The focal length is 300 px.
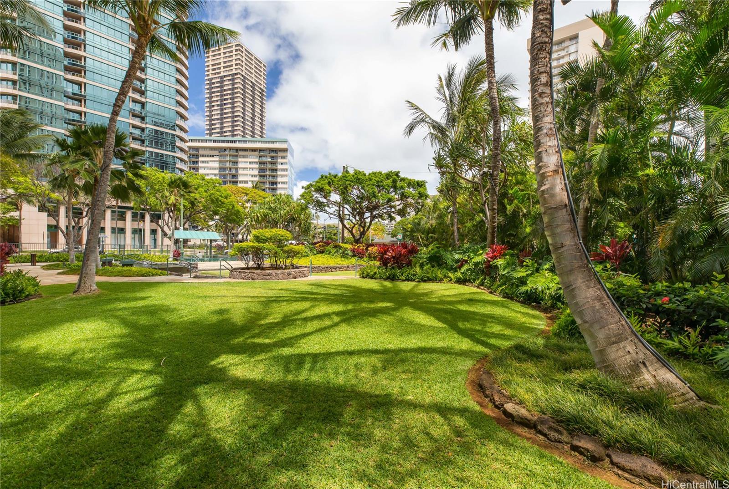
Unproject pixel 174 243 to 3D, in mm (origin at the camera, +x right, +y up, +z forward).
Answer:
(-23152, 83, 36594)

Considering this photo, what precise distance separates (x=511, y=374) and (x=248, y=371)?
3.38 meters

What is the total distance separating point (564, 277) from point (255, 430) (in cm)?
362

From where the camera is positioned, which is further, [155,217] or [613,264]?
[155,217]

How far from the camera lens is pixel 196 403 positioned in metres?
3.15

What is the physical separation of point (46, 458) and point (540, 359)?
5282 millimetres

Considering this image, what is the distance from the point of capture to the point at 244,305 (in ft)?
25.5

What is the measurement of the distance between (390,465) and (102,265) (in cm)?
2207

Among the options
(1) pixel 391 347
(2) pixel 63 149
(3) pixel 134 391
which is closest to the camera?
(3) pixel 134 391

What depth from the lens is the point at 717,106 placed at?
5.47m

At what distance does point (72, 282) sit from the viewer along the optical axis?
39.1ft

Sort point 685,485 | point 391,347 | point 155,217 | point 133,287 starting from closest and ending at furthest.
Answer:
point 685,485 < point 391,347 < point 133,287 < point 155,217

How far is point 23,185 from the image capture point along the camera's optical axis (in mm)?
22719

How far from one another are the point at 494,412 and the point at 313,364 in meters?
2.35

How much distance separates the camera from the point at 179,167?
188ft

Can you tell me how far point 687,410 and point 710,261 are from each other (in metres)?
4.49

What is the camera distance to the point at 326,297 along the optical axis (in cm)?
911

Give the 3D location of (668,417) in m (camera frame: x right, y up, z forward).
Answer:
(2.60, -1.48, 2.57)

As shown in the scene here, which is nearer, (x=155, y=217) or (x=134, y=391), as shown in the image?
(x=134, y=391)

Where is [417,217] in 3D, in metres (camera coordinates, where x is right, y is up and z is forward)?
(4.71, 2.41, 26.62)

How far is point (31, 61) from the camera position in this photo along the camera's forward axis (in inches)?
1497

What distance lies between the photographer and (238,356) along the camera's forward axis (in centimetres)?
448

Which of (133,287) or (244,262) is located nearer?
(133,287)
